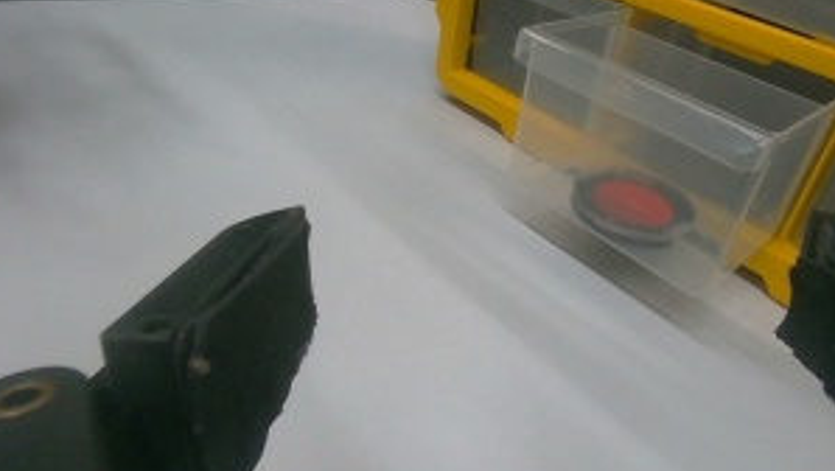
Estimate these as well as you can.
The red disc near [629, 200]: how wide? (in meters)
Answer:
~0.02 meters
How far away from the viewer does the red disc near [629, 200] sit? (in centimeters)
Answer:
~26 centimeters
